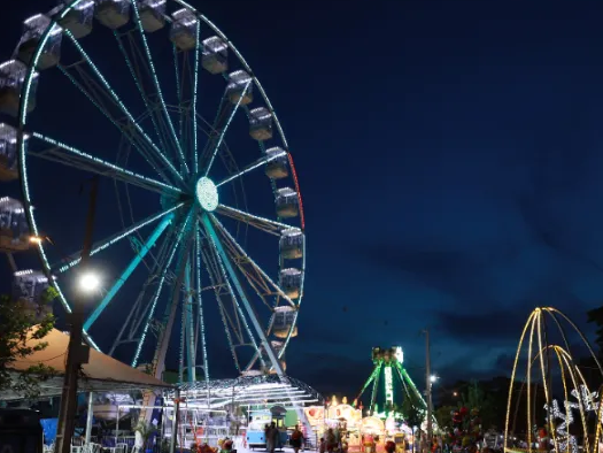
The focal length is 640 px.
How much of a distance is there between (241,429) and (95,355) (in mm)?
17980

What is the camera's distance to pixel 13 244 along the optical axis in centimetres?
1998

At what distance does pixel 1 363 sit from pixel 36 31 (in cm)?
1251

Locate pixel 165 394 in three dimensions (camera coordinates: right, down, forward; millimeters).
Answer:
(-5019, 6238, 23665)

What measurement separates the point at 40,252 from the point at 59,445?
23.5ft

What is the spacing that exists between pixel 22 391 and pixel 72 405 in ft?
22.7

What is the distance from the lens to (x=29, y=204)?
20.3 meters

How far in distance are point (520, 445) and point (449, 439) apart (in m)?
21.9

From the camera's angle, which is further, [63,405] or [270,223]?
[270,223]

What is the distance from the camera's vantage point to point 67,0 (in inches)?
915

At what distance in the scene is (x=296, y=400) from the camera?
3535 centimetres

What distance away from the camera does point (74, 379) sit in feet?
50.3

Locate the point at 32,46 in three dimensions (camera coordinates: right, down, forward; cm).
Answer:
(-919, -614, 2207)

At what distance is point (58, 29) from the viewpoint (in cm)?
2271

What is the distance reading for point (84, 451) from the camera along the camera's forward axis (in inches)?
797

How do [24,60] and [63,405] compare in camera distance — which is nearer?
[63,405]

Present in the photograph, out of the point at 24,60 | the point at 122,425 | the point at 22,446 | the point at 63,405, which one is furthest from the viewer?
the point at 122,425

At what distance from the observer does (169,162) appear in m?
26.8

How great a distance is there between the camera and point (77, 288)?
16.6 metres

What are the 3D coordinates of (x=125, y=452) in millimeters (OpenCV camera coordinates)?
(-6349, 8161, 23076)

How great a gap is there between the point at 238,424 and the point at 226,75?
753 inches

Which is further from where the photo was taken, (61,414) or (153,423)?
(153,423)

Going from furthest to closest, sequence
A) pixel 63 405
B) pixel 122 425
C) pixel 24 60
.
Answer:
pixel 122 425 > pixel 24 60 > pixel 63 405
